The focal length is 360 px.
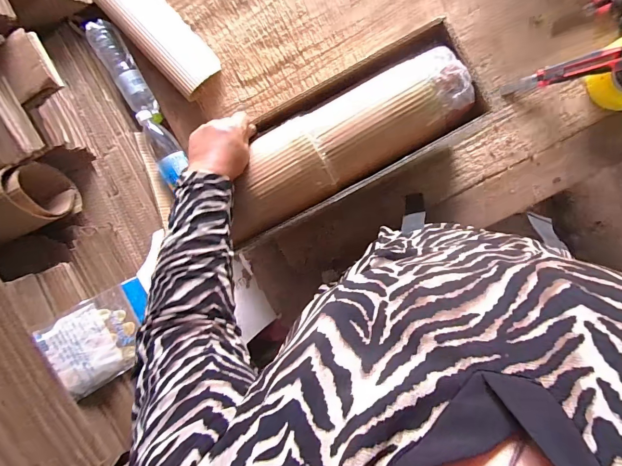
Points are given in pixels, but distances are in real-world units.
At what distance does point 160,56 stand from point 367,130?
1.587ft

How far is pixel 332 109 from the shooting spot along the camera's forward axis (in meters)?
0.515

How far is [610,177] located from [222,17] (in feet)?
4.446

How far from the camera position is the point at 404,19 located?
681mm

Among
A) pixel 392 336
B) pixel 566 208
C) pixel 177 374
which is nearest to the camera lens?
pixel 392 336

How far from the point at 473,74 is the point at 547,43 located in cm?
31.9

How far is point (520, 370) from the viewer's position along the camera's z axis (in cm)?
18.3

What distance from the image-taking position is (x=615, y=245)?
1124 mm

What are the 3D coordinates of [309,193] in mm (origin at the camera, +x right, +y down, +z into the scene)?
(-2, -57, 515)

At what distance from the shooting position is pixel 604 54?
1.981 ft

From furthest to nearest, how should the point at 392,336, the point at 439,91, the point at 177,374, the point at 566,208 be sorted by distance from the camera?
the point at 566,208 → the point at 439,91 → the point at 177,374 → the point at 392,336

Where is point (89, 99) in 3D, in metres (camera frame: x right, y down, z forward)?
(-0.443, -0.267, 0.713)

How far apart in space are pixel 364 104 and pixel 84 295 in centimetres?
53.5

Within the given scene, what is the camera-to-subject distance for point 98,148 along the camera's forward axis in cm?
69.3

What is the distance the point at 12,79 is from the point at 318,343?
63.9 cm

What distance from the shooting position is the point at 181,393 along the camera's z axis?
27.4 cm

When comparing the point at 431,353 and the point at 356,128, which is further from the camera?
the point at 356,128

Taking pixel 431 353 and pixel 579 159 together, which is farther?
pixel 579 159

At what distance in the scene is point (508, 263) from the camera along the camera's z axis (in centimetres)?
25.7

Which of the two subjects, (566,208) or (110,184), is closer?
(110,184)

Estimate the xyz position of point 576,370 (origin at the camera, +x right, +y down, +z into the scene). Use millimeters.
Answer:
(131, 68, 176)

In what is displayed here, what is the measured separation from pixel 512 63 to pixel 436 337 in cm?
66.2

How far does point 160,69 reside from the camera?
28.41 inches
